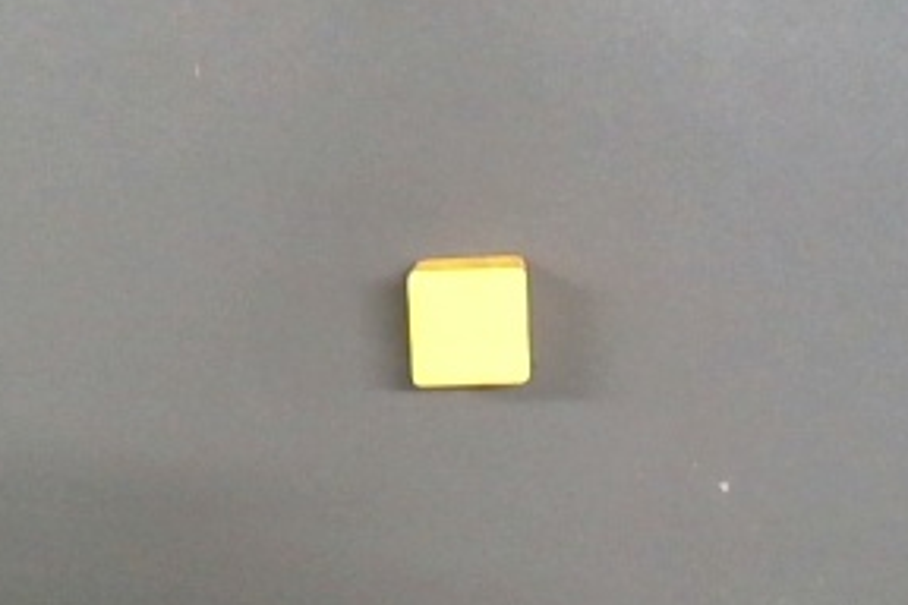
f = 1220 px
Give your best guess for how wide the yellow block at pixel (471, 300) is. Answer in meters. Close to 0.050 meters.
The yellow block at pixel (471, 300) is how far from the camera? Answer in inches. That's 20.4 inches.
